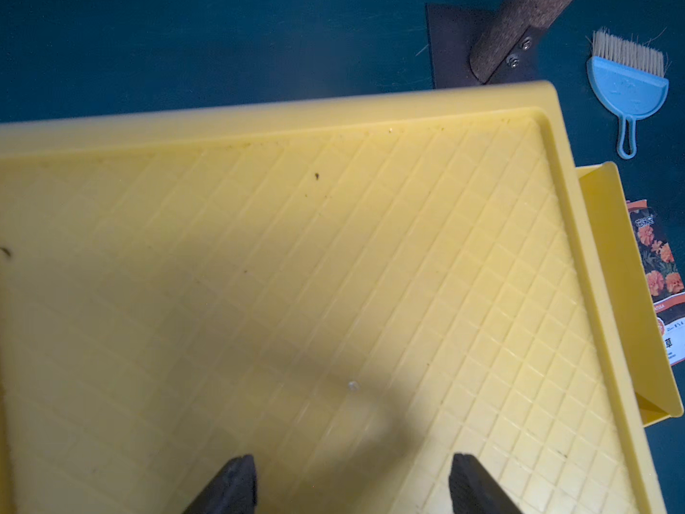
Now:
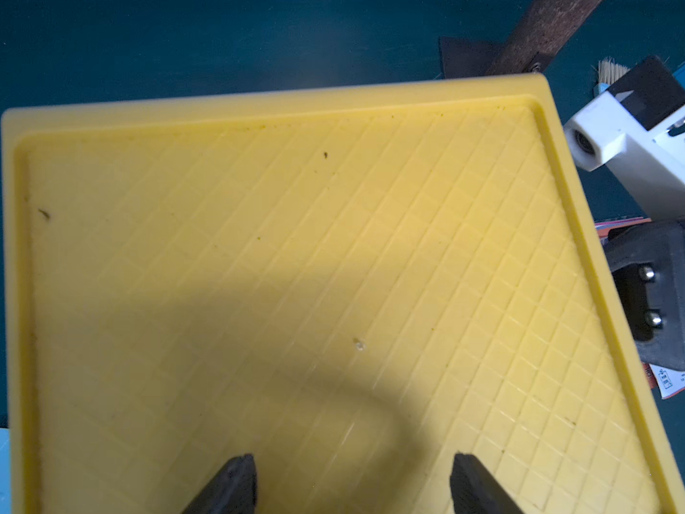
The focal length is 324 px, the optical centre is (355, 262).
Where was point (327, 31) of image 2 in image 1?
out of view
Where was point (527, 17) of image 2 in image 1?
out of view
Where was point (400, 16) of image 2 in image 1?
out of view
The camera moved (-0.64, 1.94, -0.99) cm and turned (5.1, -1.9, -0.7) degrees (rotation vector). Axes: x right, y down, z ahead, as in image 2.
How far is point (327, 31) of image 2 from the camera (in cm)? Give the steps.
Match in image 1: out of view, so can't triangulate
Depth ≈ 38.4 cm
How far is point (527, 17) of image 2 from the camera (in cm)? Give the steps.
Match in image 1: out of view, so can't triangulate
Depth ≈ 31.9 cm
